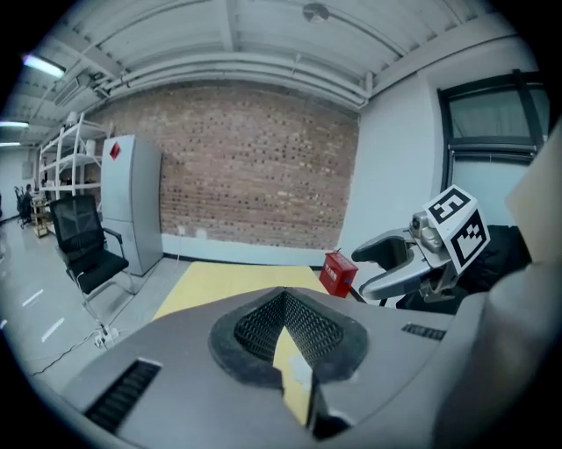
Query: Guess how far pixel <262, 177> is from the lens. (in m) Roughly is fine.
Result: 1.53 meters.
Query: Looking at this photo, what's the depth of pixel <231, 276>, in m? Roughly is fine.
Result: 0.51 meters.
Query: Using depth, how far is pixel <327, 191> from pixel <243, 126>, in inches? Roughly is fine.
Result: 53 inches.
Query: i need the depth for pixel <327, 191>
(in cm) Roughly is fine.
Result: 172 centimeters.
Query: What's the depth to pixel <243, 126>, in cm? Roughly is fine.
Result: 133 centimeters.
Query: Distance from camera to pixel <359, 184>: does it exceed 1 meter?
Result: Yes.
